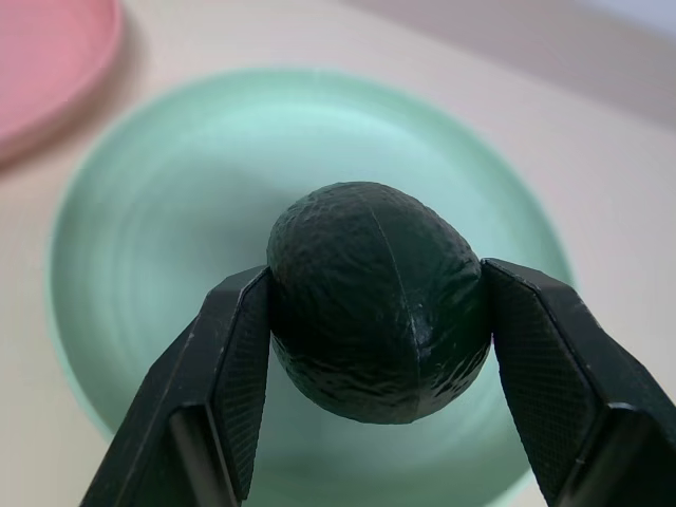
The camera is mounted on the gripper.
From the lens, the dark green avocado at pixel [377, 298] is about 0.078 meters away.
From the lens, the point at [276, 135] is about 0.197 meters away.
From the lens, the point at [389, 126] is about 0.215 meters away.
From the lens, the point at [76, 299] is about 0.132 meters away.
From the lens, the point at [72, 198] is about 0.143 meters away.
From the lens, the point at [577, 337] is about 0.065 meters away.
